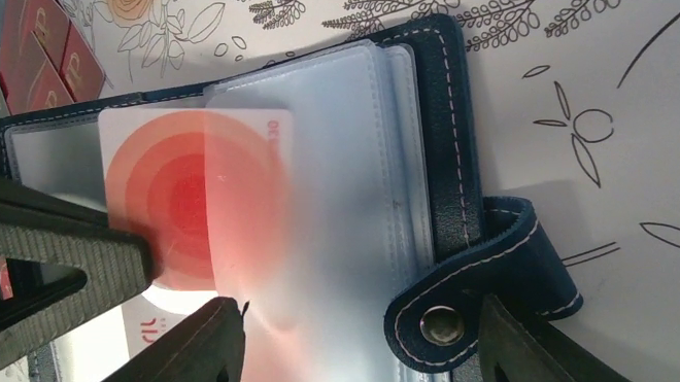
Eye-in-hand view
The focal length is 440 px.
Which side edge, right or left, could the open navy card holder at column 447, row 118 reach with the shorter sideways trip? right
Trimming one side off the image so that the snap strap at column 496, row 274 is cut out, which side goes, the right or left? right
